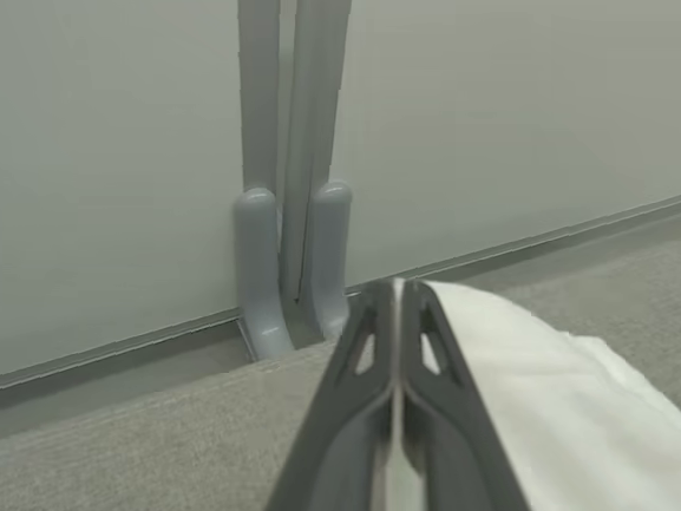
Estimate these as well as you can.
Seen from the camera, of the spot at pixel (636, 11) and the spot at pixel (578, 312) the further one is the spot at pixel (636, 11).
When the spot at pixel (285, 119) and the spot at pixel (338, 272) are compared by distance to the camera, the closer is the spot at pixel (285, 119).
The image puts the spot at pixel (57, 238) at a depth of 47.9 cm.
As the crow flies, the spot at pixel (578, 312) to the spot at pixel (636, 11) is 40.7 cm.
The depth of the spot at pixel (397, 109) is 51.5 cm.
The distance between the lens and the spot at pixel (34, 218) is 45.9 cm.
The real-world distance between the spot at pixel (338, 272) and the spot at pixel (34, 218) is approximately 28.4 cm.
